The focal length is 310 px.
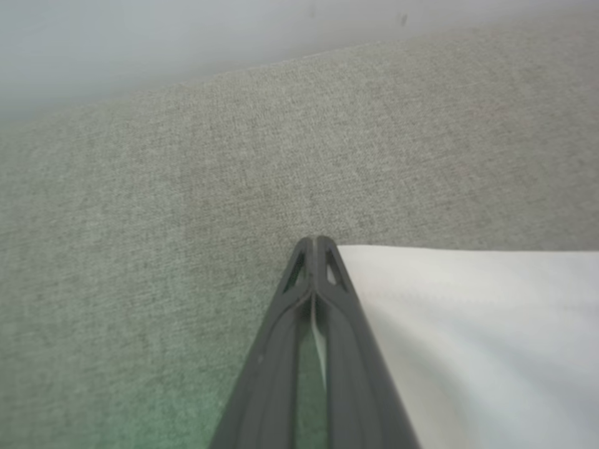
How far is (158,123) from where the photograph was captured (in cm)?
13.1

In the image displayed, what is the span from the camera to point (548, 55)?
13.8 centimetres

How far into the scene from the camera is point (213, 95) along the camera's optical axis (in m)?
0.135

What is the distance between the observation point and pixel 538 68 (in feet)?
0.445

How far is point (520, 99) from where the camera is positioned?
0.128 m

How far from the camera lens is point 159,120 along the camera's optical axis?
0.433ft

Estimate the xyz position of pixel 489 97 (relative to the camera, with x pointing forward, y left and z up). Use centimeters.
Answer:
(12.9, -8.4, 5.6)

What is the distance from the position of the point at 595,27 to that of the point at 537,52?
0.134 feet

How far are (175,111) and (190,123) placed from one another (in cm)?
1.1

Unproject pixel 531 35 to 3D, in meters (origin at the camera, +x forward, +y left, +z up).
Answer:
(0.144, -0.117, 0.096)

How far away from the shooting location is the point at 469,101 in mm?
129

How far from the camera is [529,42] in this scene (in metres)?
0.143

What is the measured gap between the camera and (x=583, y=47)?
0.138 metres

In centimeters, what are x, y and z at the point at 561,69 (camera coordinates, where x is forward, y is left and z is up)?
(13.4, -12.4, 7.4)

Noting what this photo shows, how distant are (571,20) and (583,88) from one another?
5.1cm
